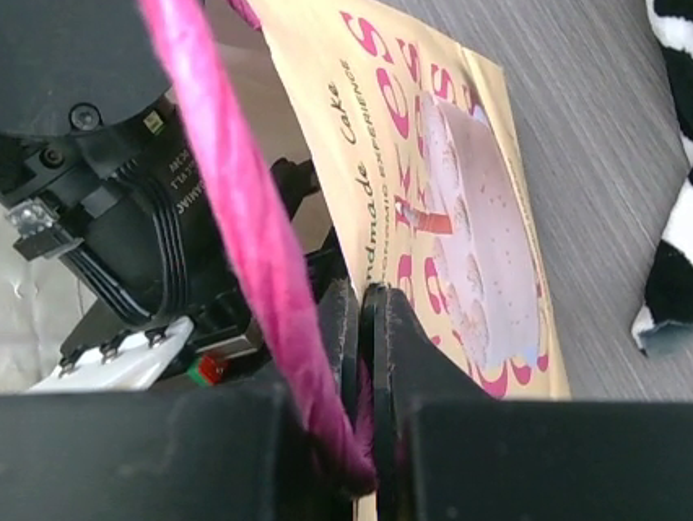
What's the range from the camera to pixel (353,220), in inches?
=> 5.1 inches.
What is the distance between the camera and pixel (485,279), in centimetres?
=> 23.2 centimetres.
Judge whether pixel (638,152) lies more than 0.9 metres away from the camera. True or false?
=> False.
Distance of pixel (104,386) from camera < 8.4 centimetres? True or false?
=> False.
